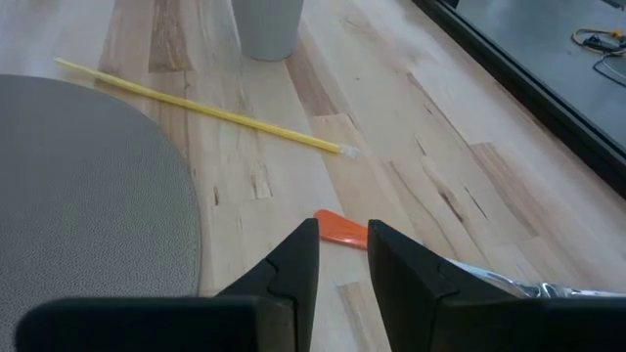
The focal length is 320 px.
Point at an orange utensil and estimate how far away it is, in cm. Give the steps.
Position in the image: (342, 231)
Opposite edges: (337, 243), (344, 217)
Size in the image = √((344 − 337)² + (243 − 217)²) = 27 px
Real size ≈ 1.8 cm
Distance = focal length × real size / size in the image = 320 × 1.8 / 27 = 21.3 cm
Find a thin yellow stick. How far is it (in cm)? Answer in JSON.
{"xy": [111, 79], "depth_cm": 27.5}
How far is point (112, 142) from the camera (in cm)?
23.1
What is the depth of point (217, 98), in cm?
27.8
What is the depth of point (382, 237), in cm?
9.0
